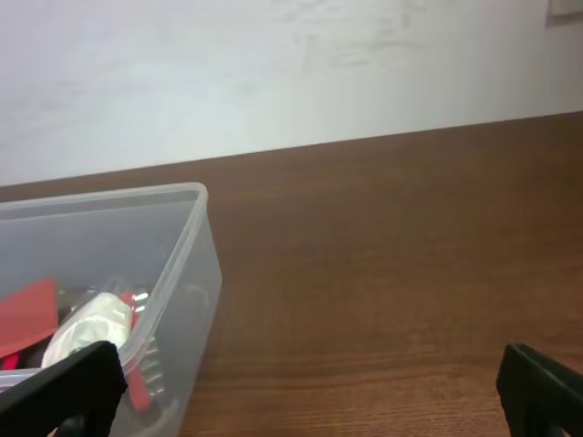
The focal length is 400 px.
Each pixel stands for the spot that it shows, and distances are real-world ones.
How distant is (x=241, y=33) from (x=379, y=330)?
432mm

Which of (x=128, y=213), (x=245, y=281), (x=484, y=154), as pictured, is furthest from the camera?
(x=484, y=154)

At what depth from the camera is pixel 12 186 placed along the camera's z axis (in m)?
0.669

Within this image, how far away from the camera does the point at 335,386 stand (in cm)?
26.9

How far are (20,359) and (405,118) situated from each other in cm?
54.3

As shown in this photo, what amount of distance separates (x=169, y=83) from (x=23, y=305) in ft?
1.166

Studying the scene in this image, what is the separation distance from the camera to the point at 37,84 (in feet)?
1.898

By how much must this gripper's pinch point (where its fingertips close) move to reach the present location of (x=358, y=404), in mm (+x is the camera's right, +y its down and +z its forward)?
(41, 87, 160)

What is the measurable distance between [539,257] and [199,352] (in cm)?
29.9

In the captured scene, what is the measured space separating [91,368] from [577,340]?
1.006 ft

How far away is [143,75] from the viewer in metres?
0.569

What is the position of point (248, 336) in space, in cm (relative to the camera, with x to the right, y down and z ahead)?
(-3.4, 9.5, 31.7)

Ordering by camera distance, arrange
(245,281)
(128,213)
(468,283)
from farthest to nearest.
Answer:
(245,281) → (128,213) → (468,283)

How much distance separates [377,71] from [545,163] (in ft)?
0.828

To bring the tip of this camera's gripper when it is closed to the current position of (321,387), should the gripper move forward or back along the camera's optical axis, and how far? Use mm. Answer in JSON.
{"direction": "forward", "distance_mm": 175}

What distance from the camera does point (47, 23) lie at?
21.02 inches

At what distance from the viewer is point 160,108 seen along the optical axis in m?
0.594

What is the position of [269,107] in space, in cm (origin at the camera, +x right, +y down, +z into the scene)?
(-3.3, -16.6, 58.9)

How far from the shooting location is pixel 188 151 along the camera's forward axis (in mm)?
632

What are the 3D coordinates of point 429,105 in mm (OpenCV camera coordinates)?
(206, -170, 579)

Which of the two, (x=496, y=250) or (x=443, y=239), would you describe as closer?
(x=496, y=250)

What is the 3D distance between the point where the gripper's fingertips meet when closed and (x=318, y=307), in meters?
0.241

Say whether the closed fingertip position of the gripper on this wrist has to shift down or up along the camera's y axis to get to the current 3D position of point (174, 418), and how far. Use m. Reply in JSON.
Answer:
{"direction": "down", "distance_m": 0.098}

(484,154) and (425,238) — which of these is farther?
(484,154)

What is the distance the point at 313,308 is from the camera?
33.1 centimetres

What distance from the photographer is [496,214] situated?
39.9cm

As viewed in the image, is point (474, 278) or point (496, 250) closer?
point (474, 278)
